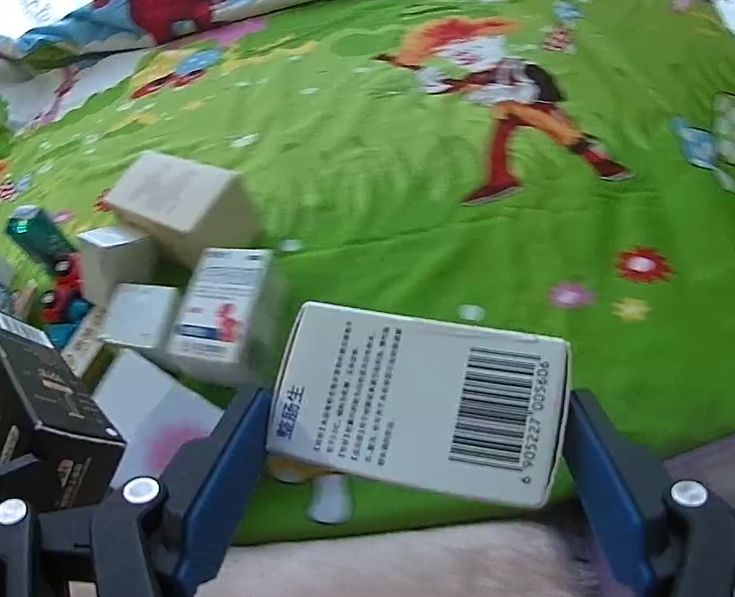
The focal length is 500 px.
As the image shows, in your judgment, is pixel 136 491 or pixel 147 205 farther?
pixel 147 205

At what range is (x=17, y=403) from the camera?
0.398 feet

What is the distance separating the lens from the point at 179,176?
0.290m

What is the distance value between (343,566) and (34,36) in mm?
738

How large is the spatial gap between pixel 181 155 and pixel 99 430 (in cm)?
30.7

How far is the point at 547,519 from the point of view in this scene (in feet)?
0.693

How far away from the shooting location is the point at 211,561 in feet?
0.256

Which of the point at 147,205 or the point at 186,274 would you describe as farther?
the point at 186,274

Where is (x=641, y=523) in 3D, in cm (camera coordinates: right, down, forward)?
(4.4, 3.8, 6.6)

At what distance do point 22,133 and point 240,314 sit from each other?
0.508 m

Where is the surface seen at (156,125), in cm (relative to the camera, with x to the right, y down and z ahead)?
(-20.7, -16.1, 42.5)

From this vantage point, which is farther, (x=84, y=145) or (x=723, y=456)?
(x=84, y=145)

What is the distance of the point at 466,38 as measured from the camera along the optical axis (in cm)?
41.2

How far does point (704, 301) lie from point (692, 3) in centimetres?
22.6

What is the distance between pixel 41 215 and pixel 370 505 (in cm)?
27.7

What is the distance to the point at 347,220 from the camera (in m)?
0.313

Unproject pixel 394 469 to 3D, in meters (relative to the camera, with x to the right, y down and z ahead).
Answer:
(0.005, 0.038, 0.104)

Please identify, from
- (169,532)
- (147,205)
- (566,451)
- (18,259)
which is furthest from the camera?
(18,259)

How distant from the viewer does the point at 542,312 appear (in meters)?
0.255

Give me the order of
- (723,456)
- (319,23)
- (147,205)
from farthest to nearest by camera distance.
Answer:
(319,23), (147,205), (723,456)

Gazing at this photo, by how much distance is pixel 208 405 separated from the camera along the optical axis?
0.731 feet

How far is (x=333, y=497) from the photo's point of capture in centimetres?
22.5

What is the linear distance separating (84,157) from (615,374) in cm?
48.9
